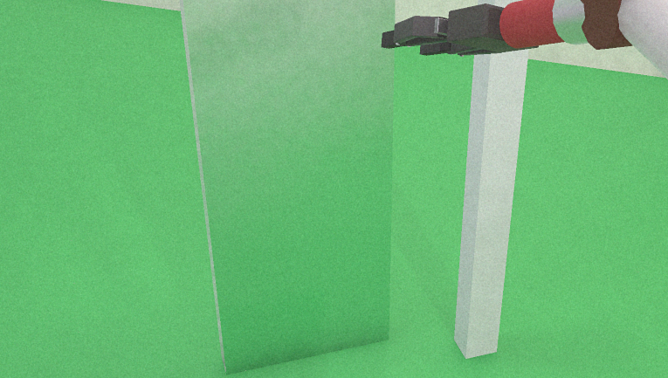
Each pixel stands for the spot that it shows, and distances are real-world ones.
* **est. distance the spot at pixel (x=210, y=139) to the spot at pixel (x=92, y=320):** 75 cm
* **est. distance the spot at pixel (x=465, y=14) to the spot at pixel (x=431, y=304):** 148 cm
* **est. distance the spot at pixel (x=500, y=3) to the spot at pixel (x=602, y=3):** 93 cm
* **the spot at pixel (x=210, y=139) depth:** 171 cm
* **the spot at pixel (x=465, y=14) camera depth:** 84 cm
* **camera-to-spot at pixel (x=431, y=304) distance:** 224 cm
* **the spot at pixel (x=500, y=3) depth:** 161 cm
